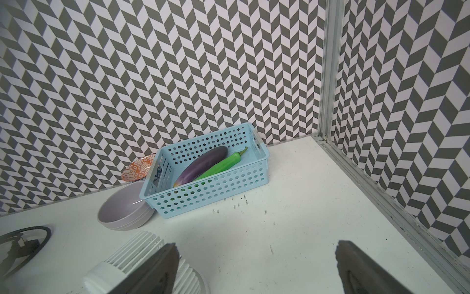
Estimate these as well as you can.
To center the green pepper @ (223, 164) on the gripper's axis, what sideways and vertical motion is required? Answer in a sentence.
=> Move 6.1 centimeters left and 15.5 centimeters down.
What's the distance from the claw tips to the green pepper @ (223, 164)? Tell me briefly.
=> Looks like 38.4 centimeters.
